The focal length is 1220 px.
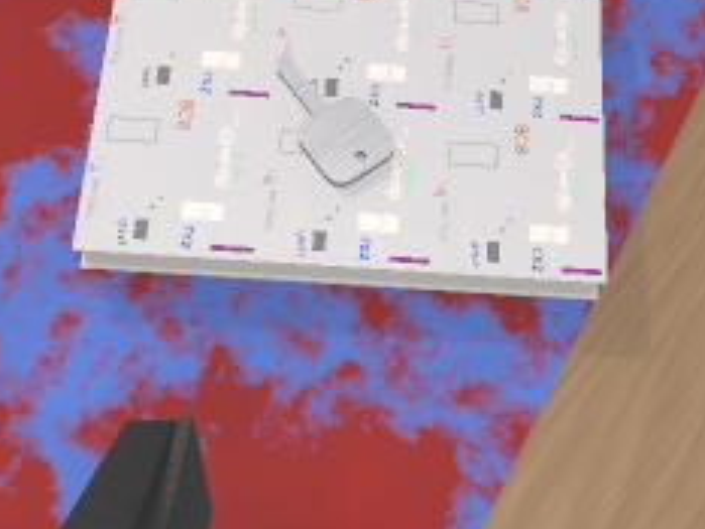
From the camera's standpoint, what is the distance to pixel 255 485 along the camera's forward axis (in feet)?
1.269

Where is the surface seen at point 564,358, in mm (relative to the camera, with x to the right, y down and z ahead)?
(70, 31, 404)

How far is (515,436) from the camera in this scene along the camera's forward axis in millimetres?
394

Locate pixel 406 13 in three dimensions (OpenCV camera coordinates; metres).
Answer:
(0.019, -0.089, 0.431)

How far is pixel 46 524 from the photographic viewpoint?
0.381 m

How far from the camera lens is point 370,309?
0.408 metres

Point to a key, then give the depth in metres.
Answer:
(337, 131), 0.409 metres

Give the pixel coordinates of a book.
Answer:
[385, 40]

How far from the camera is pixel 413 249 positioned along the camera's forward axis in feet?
1.307

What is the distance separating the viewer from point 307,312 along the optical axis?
40.7 centimetres

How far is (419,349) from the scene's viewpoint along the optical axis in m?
0.404

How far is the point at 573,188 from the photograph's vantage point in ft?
1.338
